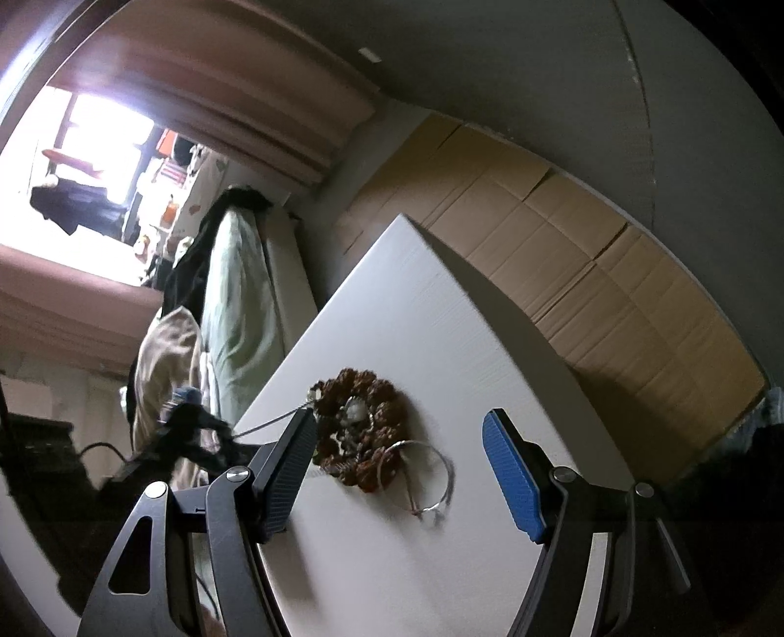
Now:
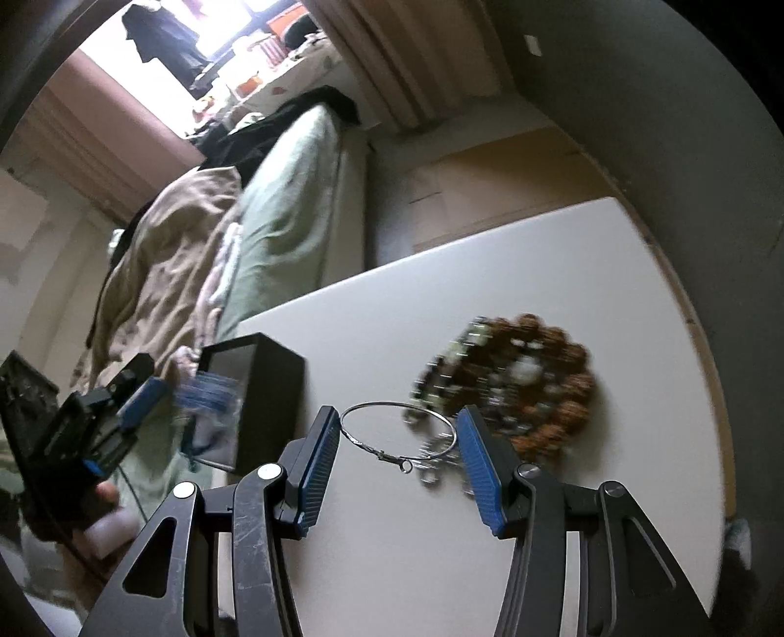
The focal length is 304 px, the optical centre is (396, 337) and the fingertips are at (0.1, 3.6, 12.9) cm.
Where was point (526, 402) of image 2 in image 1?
[364, 432]
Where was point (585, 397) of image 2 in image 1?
[389, 420]
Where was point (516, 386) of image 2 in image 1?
[352, 424]
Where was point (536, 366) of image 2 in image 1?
[357, 405]
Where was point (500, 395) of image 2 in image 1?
[347, 433]
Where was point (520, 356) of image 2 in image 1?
[350, 399]
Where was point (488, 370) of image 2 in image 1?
[339, 416]
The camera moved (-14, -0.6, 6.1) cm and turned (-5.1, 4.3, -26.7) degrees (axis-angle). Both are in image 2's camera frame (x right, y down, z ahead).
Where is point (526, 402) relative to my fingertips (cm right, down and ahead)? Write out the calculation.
Same point in image 1: (364, 432)
Lens distortion: too large to triangulate
Estimated depth ≈ 16.0 cm
Right of the camera ≈ 7.5 cm
Down from the camera ≈ 3.8 cm
Offset = (right, down, depth) - fingertips = (7.5, 3.8, 16.0) - (0.1, 3.6, 12.9) = (7.4, 0.2, 3.1) cm
Is that point where the fingertips would close? no
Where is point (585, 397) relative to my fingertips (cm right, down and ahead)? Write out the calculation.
Same point in image 1: (389, 420)
Lens distortion: too large to triangulate
Estimated depth ≈ 13.7 cm
Right of the camera ≈ 10.1 cm
Down from the camera ≈ 3.2 cm
Offset = (right, down, depth) - fingertips = (10.1, 3.2, 13.7) - (0.1, 3.6, 12.9) = (10.0, -0.4, 0.8) cm
Is that point where the fingertips would close? no
